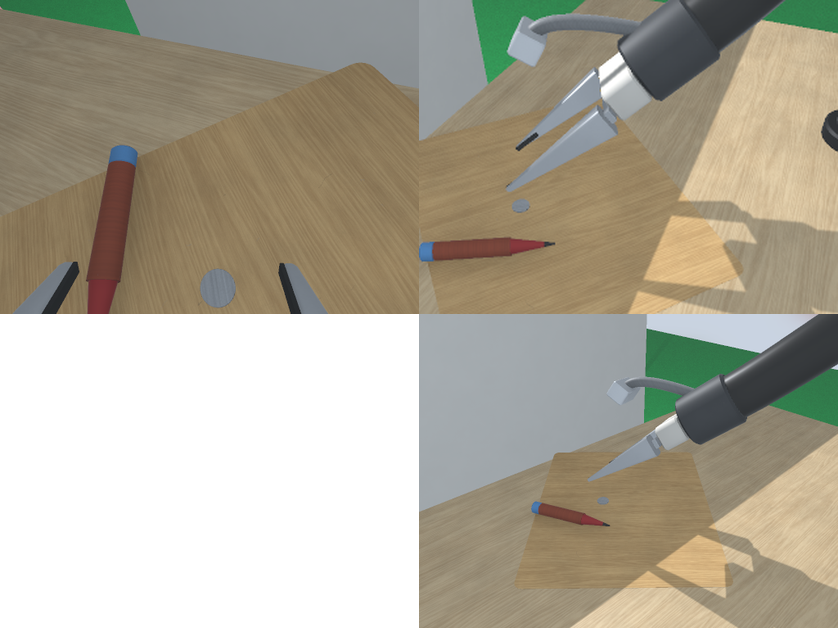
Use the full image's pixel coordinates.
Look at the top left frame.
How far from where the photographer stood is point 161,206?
19.2cm

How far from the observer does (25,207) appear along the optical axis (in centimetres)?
21.0

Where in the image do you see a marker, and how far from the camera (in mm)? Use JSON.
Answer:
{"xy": [111, 230], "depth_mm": 170}

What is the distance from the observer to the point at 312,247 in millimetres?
163

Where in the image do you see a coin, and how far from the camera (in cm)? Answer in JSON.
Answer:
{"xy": [218, 288], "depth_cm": 15.9}

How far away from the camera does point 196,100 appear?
0.767ft

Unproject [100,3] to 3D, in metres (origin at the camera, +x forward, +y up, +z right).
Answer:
(2.145, 1.134, -0.808)

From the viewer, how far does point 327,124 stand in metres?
0.201

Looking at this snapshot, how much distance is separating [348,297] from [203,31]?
2.229 ft

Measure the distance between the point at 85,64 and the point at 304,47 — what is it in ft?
1.583

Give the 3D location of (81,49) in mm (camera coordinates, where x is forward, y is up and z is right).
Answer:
(297, 110, -130)

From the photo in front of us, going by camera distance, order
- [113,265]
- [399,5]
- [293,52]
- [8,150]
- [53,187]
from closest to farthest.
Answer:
[113,265]
[53,187]
[8,150]
[399,5]
[293,52]

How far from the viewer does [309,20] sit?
22.07 inches

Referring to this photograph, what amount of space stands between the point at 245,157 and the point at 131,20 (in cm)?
205.9

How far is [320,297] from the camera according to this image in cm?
15.0

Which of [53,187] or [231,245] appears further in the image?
[53,187]

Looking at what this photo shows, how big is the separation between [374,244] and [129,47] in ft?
0.857

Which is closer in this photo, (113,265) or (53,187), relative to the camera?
(113,265)

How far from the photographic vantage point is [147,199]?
7.72 inches
